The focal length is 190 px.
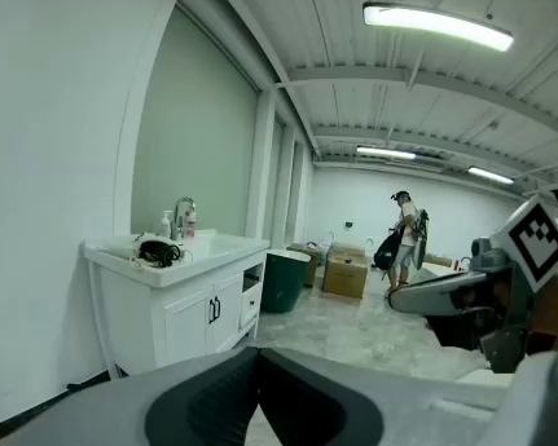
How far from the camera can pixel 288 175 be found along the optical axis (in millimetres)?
3295

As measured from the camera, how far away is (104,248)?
1.836 feet

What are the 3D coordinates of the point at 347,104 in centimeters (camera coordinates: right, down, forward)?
(111.2, -192.6, 294.1)

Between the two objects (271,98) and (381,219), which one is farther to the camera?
(381,219)

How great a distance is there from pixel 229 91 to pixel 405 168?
4.332m

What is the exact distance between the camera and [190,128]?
1341 millimetres

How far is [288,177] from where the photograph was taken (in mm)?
3297

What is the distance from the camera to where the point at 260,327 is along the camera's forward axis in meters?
1.558

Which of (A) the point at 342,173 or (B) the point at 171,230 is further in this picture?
(A) the point at 342,173

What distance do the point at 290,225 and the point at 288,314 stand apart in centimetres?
225.3

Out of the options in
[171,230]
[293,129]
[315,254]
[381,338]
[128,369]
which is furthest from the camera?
[293,129]

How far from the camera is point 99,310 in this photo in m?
0.598

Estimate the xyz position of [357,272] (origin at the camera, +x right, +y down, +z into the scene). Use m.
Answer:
(1.105, 0.656, 2.583)

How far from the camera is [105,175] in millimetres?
685

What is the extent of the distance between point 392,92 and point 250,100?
6.425ft

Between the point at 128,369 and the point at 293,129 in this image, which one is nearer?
the point at 128,369

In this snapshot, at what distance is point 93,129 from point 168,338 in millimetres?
917

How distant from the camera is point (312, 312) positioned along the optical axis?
2001mm

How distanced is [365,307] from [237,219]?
1946mm

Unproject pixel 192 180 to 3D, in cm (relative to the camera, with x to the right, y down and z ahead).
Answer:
(-65.8, -34.5, 142.4)

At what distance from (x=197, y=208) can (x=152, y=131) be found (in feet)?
2.241

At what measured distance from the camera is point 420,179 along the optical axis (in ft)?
14.727

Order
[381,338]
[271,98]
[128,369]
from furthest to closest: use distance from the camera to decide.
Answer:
1. [271,98]
2. [381,338]
3. [128,369]
